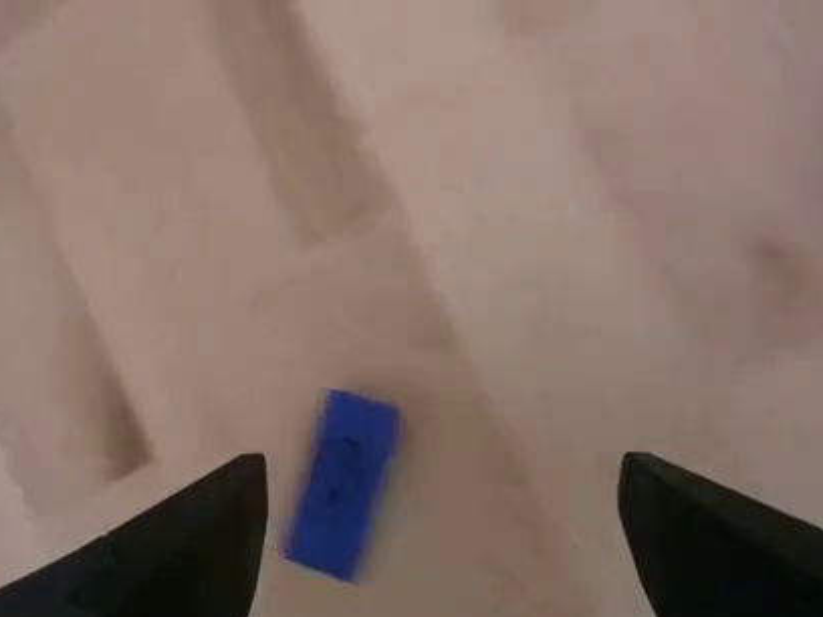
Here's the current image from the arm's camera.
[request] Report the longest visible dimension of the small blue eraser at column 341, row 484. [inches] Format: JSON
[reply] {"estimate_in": 1.9}
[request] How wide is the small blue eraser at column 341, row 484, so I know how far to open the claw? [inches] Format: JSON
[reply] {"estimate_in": 0.8}
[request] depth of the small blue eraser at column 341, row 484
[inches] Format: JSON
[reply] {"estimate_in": 6.7}
